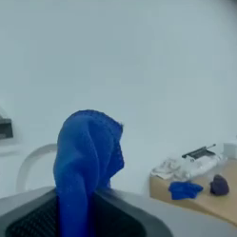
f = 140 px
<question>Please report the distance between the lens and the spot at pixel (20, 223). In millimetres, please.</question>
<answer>48 millimetres or so.</answer>
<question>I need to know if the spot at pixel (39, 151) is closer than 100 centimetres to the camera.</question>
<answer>yes</answer>
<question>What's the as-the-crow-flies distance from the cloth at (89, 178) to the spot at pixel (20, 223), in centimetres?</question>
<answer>Estimated: 5.4 centimetres.</answer>
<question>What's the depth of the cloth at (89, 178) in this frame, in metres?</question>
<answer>0.096 metres, roughly.</answer>
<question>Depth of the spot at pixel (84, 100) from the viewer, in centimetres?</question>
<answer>It's roughly 71.0 centimetres from the lens.</answer>
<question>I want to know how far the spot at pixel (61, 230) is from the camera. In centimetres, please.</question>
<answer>8.1 centimetres from the camera.</answer>
